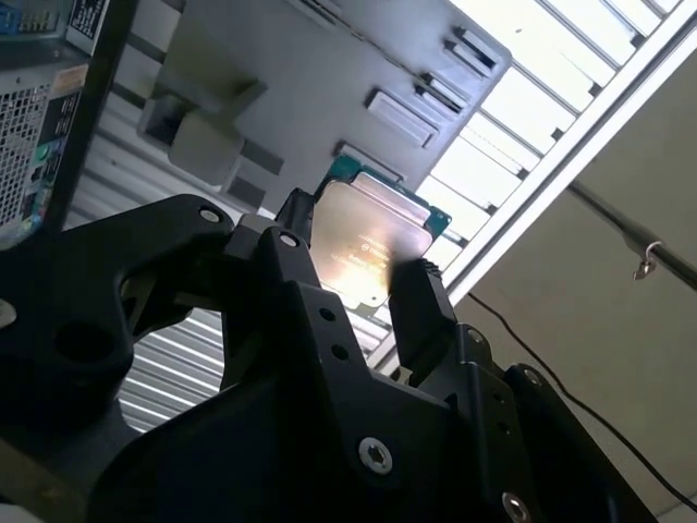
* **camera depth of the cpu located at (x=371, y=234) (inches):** 6
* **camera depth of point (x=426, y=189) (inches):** 15
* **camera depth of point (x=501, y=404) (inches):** 4
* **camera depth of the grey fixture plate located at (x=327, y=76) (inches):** 13
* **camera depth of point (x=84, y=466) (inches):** 2
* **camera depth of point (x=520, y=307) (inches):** 57
